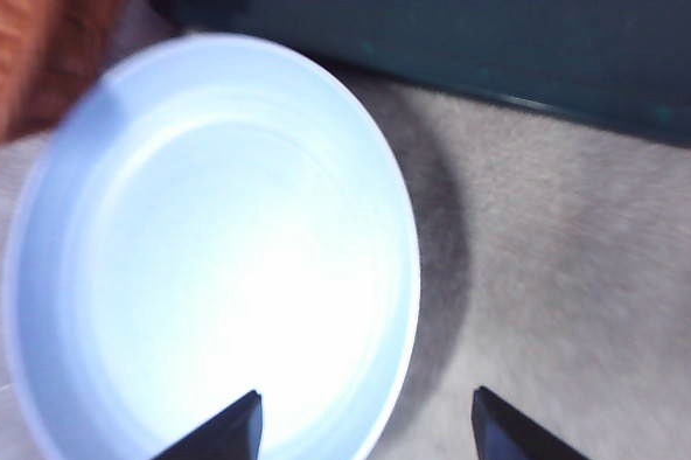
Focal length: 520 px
Looking down from my wrist, is the plate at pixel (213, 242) off to my left?
A: Yes
B: No
-> A
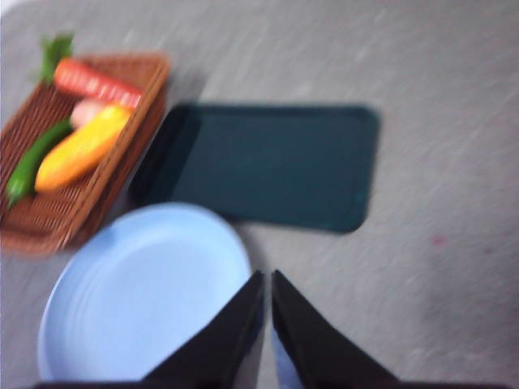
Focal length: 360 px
Looking down from my wrist, is the green pepper off to my left?
A: No
B: Yes
-> B
